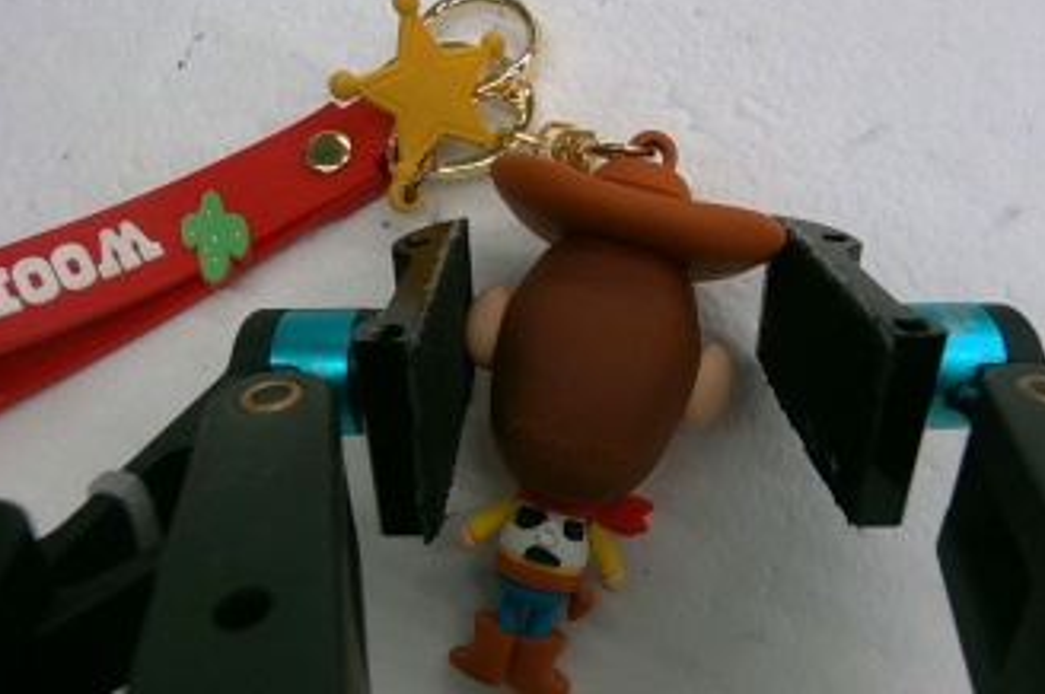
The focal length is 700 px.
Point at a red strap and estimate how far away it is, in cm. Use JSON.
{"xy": [17, 313], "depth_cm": 9.9}
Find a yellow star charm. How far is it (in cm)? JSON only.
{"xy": [422, 87], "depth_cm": 11.0}
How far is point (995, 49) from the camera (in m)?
0.127
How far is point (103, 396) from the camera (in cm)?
10.6
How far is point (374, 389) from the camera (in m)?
0.071
